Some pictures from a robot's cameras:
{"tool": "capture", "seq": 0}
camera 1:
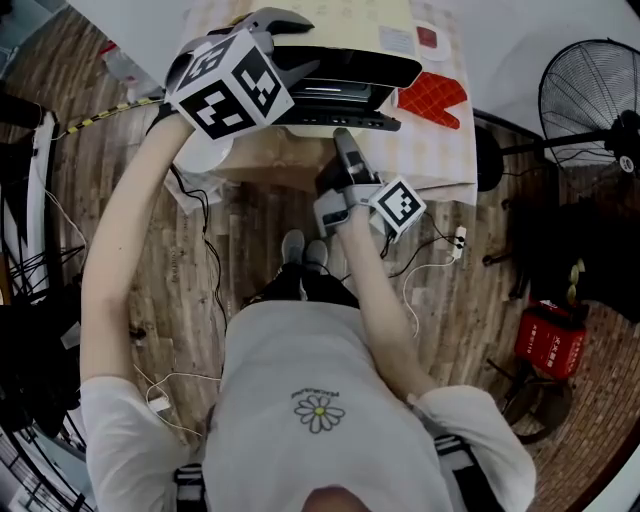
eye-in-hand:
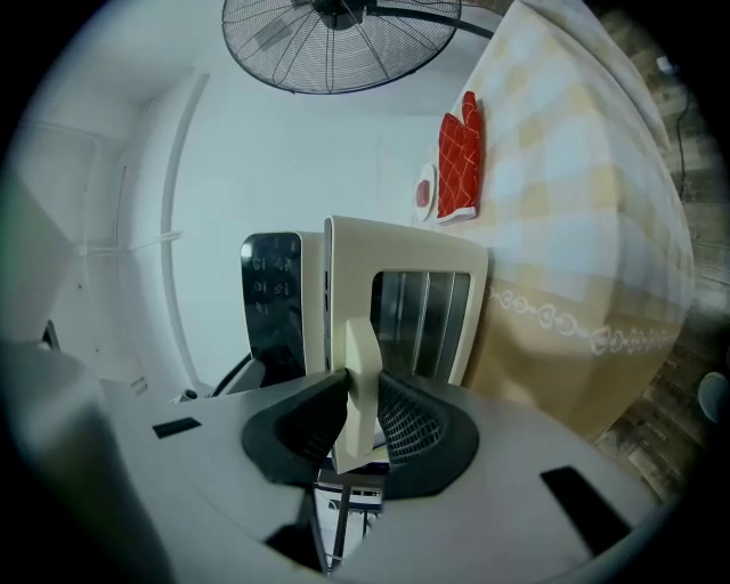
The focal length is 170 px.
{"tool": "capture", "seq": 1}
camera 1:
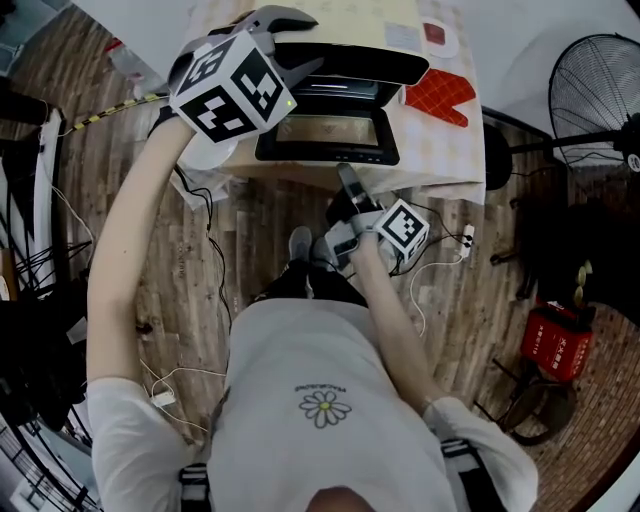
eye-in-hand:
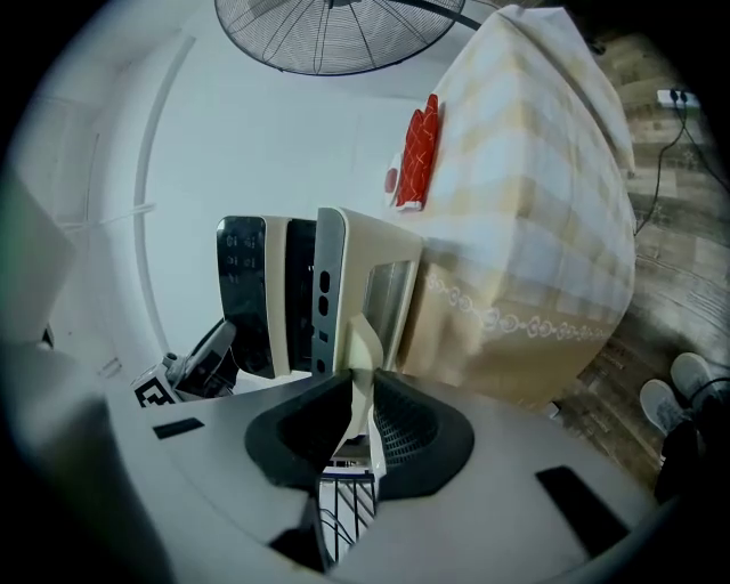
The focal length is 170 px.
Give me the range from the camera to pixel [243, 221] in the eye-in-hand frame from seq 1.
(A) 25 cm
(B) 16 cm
(B) 16 cm
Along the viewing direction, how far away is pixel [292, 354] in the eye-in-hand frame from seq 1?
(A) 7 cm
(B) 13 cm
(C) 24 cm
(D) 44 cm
(C) 24 cm
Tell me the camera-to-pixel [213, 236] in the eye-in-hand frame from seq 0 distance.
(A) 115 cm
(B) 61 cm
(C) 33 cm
(B) 61 cm
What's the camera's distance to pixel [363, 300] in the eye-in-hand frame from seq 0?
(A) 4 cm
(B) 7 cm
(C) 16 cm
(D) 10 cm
(D) 10 cm
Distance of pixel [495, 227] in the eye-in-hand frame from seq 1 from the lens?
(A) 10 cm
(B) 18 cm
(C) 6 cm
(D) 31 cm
(A) 10 cm
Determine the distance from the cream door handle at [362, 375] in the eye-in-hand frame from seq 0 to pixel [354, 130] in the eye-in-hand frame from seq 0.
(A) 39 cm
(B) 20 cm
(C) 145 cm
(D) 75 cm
(D) 75 cm
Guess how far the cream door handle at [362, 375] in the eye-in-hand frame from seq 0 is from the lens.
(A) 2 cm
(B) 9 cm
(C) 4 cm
(B) 9 cm
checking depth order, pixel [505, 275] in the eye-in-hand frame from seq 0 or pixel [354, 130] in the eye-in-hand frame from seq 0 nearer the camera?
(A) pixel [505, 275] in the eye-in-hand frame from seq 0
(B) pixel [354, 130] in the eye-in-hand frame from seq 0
(A) pixel [505, 275] in the eye-in-hand frame from seq 0
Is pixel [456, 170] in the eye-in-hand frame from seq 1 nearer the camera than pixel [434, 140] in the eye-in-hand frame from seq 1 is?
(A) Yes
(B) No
(A) Yes
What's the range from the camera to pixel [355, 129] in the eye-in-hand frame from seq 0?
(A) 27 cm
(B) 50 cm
(B) 50 cm
